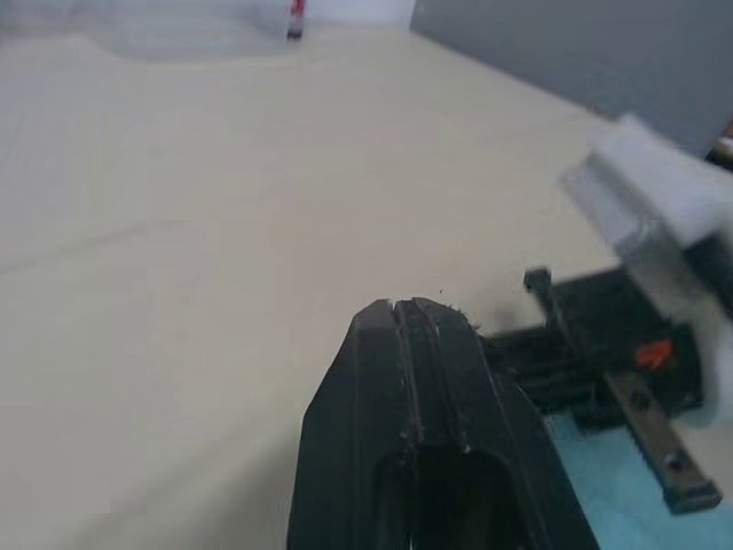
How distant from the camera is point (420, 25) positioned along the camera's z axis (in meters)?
0.824

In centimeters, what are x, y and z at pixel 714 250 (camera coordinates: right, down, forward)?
(8.1, -0.6, 10.4)

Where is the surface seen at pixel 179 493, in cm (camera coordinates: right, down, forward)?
(-5.8, 6.7, 13.7)

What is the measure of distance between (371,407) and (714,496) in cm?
11.0

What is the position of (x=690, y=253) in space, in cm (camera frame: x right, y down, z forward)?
(7.8, -0.5, 10.8)

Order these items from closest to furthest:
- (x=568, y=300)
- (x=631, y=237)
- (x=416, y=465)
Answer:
(x=416, y=465), (x=631, y=237), (x=568, y=300)

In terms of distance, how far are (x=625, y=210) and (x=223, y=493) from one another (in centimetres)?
14.1

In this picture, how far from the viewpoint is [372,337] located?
7.2 centimetres

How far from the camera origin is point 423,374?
66mm

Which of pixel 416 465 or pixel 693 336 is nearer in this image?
pixel 416 465

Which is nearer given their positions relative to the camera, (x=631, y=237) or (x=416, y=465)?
(x=416, y=465)

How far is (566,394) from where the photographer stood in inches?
5.85

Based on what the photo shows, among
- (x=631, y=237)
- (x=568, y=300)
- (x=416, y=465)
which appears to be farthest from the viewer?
(x=568, y=300)

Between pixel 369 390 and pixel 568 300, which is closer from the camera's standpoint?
pixel 369 390

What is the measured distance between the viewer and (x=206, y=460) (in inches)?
5.83

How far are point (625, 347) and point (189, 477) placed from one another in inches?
5.53

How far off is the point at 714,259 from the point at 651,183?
0.023 m

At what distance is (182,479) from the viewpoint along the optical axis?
5.55 inches

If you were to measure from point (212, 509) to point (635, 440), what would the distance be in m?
0.125

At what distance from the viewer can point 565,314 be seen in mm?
148

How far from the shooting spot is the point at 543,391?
0.489 ft

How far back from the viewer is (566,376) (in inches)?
5.79
